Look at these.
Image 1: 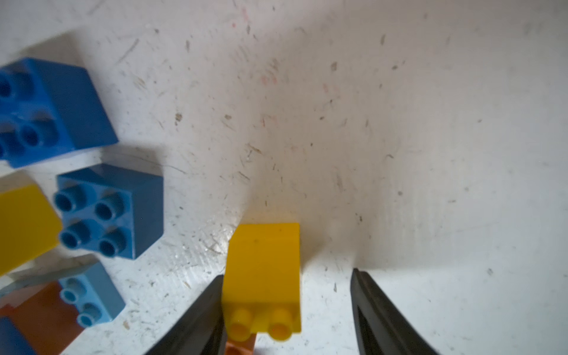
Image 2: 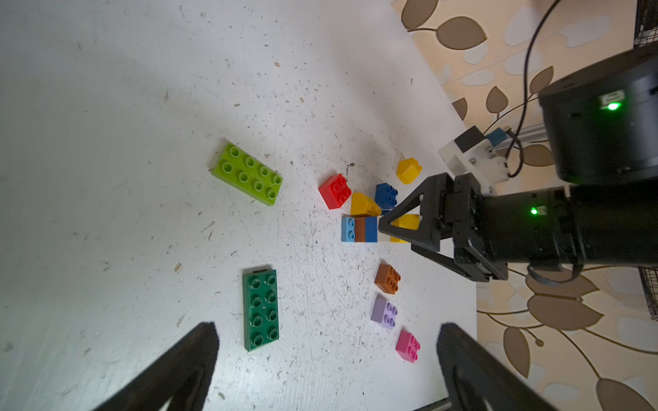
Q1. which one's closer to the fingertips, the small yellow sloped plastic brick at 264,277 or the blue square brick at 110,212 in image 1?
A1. small yellow sloped plastic brick

